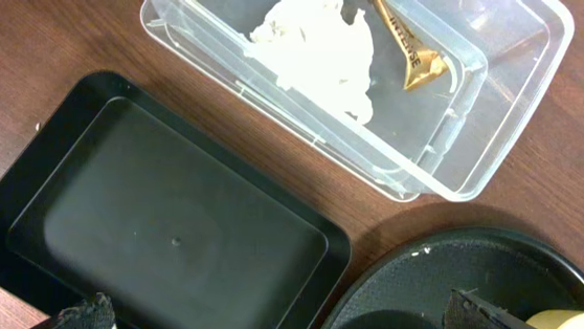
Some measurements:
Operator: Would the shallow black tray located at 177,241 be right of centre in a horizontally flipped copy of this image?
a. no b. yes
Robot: b
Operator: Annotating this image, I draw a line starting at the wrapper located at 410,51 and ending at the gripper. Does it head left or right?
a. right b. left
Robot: b
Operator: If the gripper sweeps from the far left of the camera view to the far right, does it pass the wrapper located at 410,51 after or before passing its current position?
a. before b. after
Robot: b
